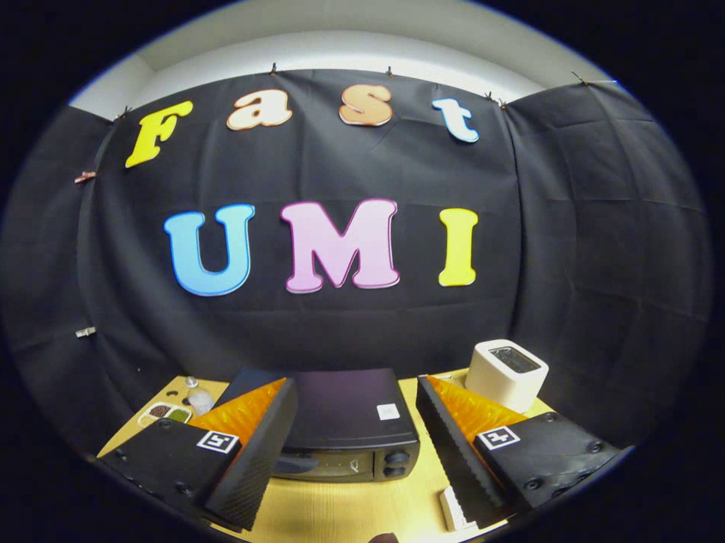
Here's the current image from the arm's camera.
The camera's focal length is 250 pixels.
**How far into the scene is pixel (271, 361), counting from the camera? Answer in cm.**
79.6 cm

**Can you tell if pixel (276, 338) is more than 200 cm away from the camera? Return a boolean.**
False

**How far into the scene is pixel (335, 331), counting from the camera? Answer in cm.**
82.7 cm

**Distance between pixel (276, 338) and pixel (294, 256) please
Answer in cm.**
33.8 cm

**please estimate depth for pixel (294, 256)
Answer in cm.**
78.4 cm

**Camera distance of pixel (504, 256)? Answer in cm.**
93.7 cm

